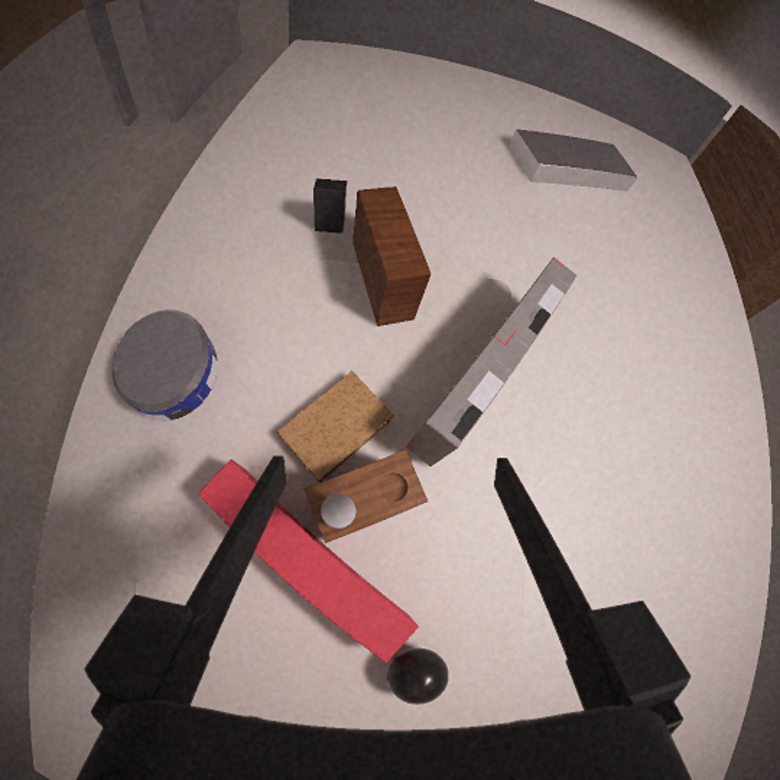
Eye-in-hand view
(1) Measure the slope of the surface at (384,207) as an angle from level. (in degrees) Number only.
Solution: 0
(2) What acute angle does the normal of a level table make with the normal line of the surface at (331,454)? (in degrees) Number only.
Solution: 0
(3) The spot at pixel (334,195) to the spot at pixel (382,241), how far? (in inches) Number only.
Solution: 3
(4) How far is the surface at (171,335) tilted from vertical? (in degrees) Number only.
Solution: 90
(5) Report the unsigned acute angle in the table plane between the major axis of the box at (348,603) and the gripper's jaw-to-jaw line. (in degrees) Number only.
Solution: 40
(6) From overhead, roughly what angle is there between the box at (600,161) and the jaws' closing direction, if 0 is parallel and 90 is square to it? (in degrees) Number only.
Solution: 13
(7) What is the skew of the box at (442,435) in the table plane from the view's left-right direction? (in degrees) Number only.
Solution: 51
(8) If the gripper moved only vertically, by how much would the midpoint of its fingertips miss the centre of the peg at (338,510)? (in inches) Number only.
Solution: 1
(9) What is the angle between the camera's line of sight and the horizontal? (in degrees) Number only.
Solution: 69
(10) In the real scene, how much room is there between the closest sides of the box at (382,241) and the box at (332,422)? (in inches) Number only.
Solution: 2
